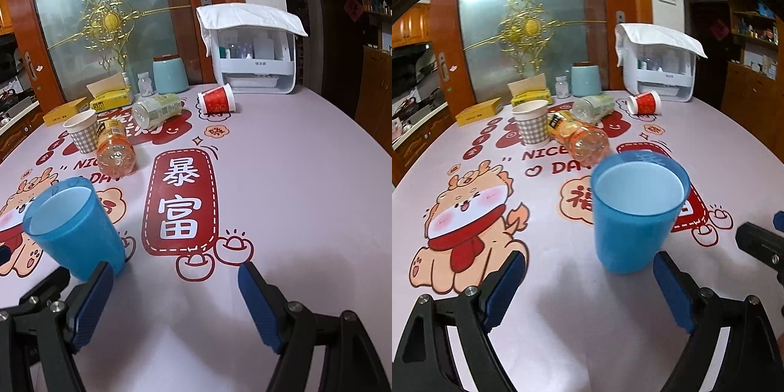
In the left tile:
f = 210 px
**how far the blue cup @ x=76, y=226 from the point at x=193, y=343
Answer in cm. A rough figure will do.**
around 14 cm

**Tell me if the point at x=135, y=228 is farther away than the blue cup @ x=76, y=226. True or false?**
true

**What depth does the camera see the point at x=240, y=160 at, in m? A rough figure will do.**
around 0.33 m

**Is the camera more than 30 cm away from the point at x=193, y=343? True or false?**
false

